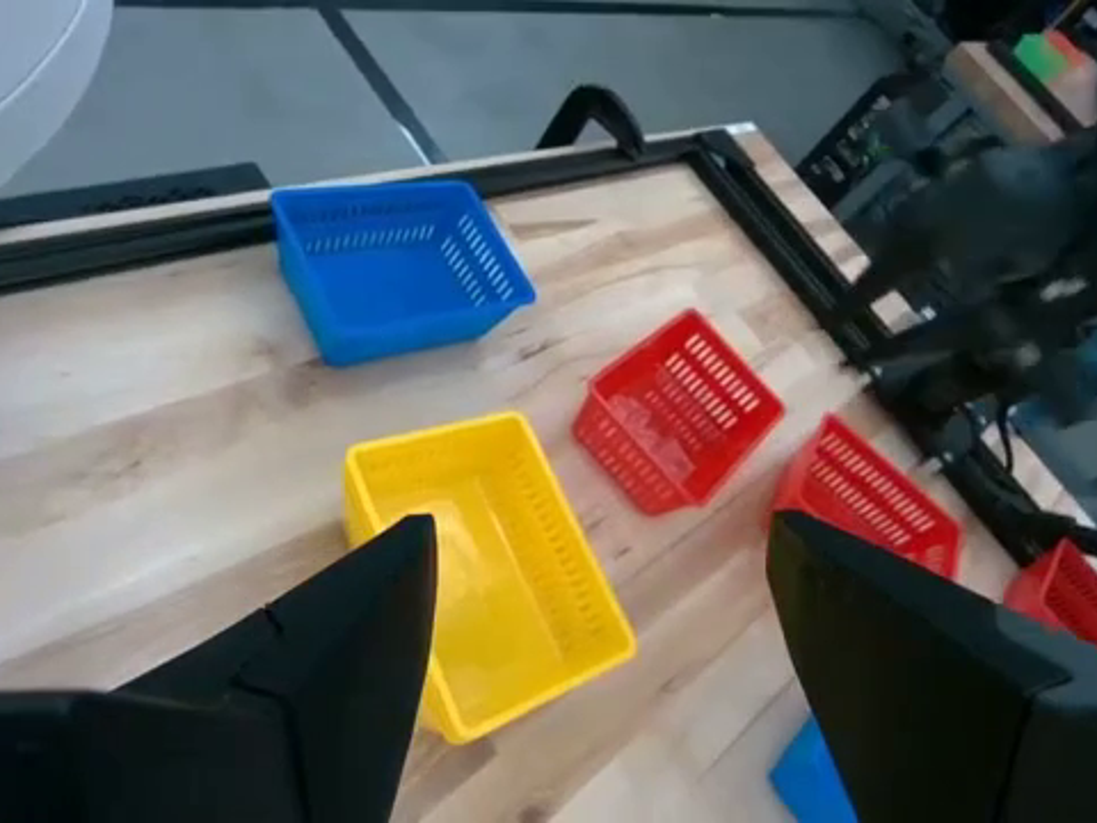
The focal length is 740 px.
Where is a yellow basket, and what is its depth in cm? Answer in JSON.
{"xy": [535, 632], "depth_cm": 43.9}
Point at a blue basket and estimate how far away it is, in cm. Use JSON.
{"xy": [403, 273], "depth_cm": 54.9}
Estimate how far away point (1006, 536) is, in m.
0.733
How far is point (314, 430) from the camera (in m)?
0.453
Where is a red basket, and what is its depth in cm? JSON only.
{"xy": [677, 414], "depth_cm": 59.1}
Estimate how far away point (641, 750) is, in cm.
44.5
